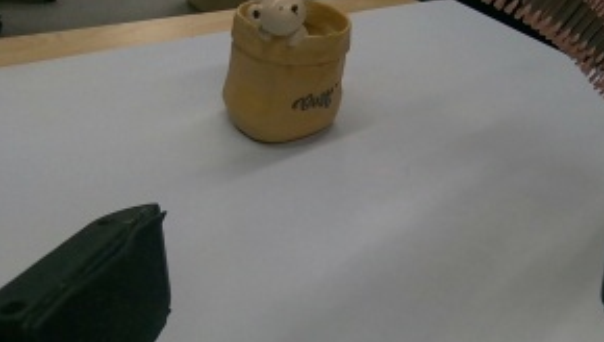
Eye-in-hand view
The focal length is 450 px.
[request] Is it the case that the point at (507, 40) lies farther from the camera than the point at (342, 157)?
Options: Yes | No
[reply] Yes
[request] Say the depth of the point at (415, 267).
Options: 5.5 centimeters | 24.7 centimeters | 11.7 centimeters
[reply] 24.7 centimeters
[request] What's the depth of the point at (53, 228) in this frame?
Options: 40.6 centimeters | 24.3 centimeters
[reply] 24.3 centimeters
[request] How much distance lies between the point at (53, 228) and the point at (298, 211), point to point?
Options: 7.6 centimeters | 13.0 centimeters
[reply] 13.0 centimeters
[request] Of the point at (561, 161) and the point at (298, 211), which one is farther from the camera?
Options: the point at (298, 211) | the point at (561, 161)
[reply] the point at (561, 161)
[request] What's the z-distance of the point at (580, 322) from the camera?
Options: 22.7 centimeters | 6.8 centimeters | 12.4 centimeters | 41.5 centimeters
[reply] 22.7 centimeters
